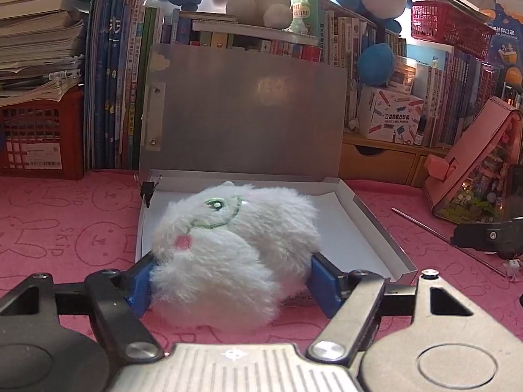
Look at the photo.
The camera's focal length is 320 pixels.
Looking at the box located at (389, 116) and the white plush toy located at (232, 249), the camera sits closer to the white plush toy.
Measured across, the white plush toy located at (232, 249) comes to 69 millimetres.
